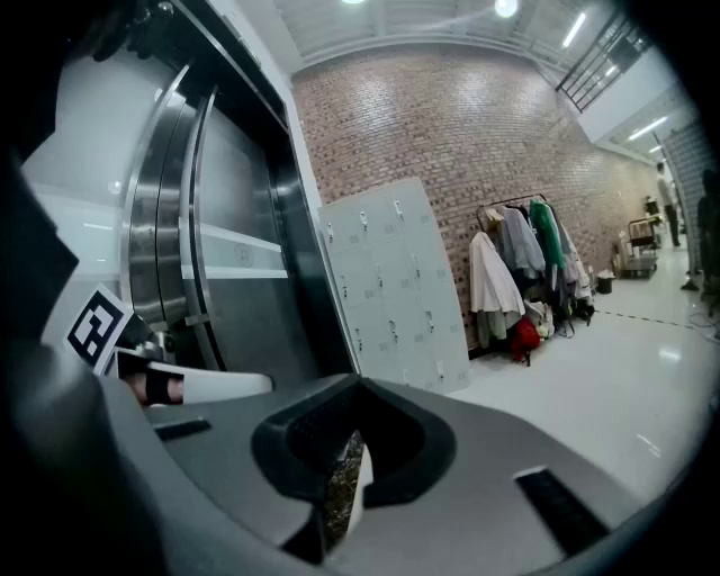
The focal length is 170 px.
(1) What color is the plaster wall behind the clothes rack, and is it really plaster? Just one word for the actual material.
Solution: Brick
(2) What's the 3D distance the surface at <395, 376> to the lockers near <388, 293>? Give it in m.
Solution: about 0.69 m
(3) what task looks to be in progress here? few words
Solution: Possibly opening or closing a door
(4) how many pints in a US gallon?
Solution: 8 pints
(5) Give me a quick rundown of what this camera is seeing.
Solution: A wide fisheye view from a gripper next to a large door with metal handles, in a room with a brick wall and a glossy pale floor. A bank of pale lockers and a rack of hanging clothes stand along the wall. Further back on the right there's a cart and a person standing.
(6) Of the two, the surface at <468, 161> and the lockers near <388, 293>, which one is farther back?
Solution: the surface at <468, 161>
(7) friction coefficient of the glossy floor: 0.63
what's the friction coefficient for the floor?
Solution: The floor's friction coefficient is 0.63.
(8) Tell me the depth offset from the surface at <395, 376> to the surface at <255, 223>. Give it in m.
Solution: about -0.37 m
